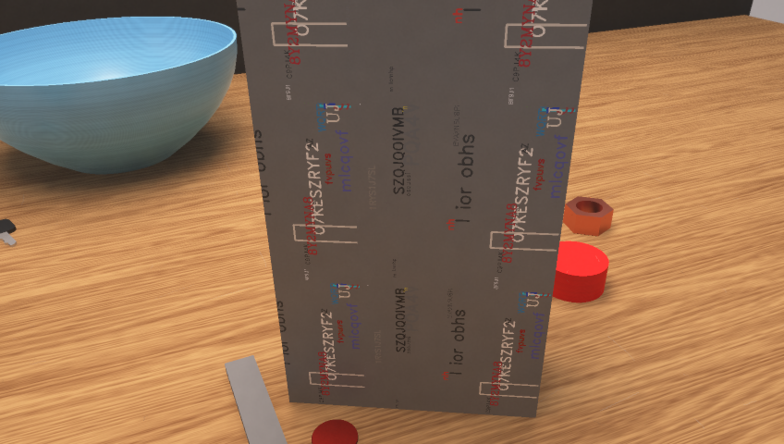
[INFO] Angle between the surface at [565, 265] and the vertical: 90 degrees
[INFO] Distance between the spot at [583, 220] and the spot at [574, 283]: 92mm
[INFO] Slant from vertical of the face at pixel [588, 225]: 0 degrees
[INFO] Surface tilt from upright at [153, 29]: 7 degrees
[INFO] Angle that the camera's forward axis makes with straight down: 60 degrees
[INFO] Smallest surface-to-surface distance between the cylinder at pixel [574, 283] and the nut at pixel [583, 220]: 49mm
